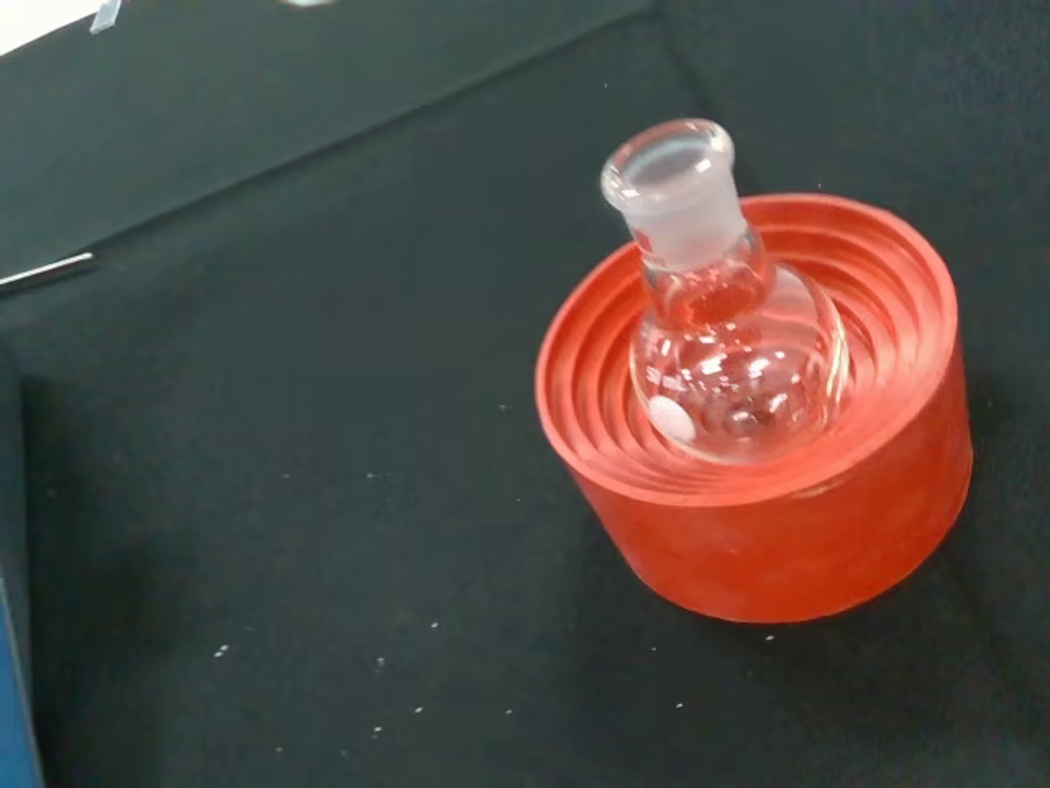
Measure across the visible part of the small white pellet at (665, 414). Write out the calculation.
True size ≈ 1.3 cm
Opposite edges: (650, 399), (692, 441)
Size in the image = sqrt((692 - 650)^2 + (441 - 399)^2) = 59 px
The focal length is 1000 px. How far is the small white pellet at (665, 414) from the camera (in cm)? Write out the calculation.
Distance from the camera = focal length * true size / size in the image = 1000 * 1.3 / 59 = 22.0 cm
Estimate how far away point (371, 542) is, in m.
0.30
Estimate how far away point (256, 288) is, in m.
0.41
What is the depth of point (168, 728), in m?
0.28
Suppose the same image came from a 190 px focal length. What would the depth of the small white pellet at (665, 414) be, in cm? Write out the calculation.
Distance from the camera = focal length * true size / size in the image = 190 * 1.3 / 59 = 4.2 cm
